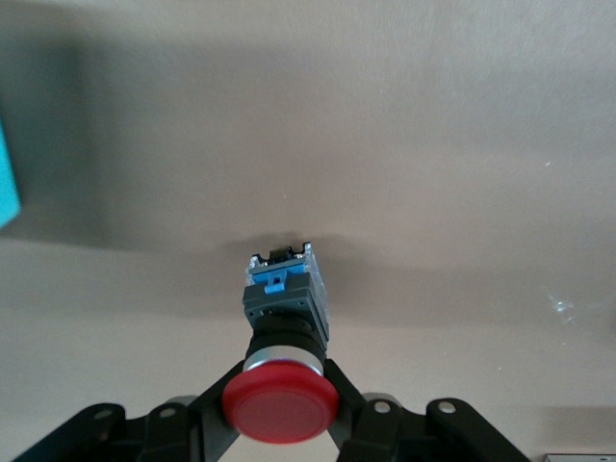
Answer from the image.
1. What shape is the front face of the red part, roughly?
Round
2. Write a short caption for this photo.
A red push button held between black gripper fingers
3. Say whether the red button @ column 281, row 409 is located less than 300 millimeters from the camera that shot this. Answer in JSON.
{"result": true}
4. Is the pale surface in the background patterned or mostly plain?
Mostly plain
